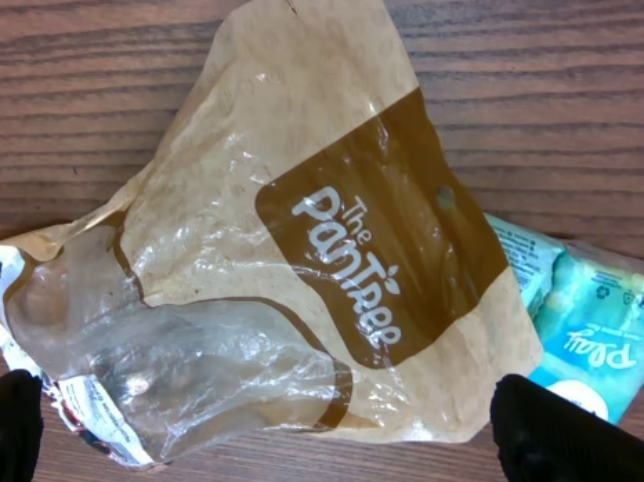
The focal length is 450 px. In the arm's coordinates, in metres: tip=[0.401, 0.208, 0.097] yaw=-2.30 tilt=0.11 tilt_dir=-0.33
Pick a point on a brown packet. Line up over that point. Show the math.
Brown packet: at (279, 290)
Going straight down, the gripper lands at: (284, 296)
Gap right in the image ~ -0.001 m
Gap up in the image ~ 0.001 m
Image right, in the arm's axes = (cos(yaw), sin(yaw)) = (cos(-2.30), sin(-2.30)) = (-0.666, -0.746)
Image up, in the arm's axes = (-sin(yaw), cos(yaw)) = (0.746, -0.666)
Move = gap right * image right + gap up * image up = -0.001 * (-0.666, -0.746) + 0.001 * (0.746, -0.666) = (0.001, 0.000) m
Target = tip + move = (0.401, 0.208) + (0.001, 0.000) = (0.402, 0.208) m
Distance to move = sqrt(0.001**2 + 0.000**2) = 0.001 m
Already lined up (within 0.02 m)? 0.001 < 0.02, so yes
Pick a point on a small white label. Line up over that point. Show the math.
Small white label: at (90, 405)
Going straight down, the gripper lands at: (284, 296)
Gap right in the image ~ -0.081 m
Gap up in the image ~ -0.067 m
Image right, in the arm's axes = (cos(yaw), sin(yaw)) = (cos(-2.30), sin(-2.30)) = (-0.666, -0.746)
Image up, in the arm's axes = (-sin(yaw), cos(yaw)) = (0.746, -0.666)
Move = gap right * image right + gap up * image up = -0.081 * (-0.666, -0.746) + (-0.067) * (0.746, -0.666) = (0.004, 0.105) m
Target = tip + move = (0.401, 0.208) + (0.004, 0.105) = (0.405, 0.313) m
Distance to move = sqrt(0.004**2 + 0.105**2) = 0.105 m
Already lined up (within 0.02 m)? 0.105 >= 0.02, so no
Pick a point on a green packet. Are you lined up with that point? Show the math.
Green packet: at (608, 304)
Going straight down, the gripper lands at: (284, 296)
Gap right in the image ~ 0.117 m
Gap up in the image ~ -0.012 m
Image right, in the arm's axes = (cos(yaw), sin(yaw)) = (cos(-2.30), sin(-2.30)) = (-0.666, -0.746)
Image up, in the arm's axes = (-sin(yaw), cos(yaw)) = (0.746, -0.666)
Move = gap right * image right + gap up * image up = 0.117 * (-0.666, -0.746) + (-0.012) * (0.746, -0.666) = (-0.087, -0.079) m
Target = tip + move = (0.401, 0.208) + (-0.087, -0.079) = (0.314, 0.129) m
Distance to move = sqrt((-0.087)**2 + (-0.079)**2) = 0.118 m
Lined up (within 0.02 m)? 0.118 >= 0.02, so no
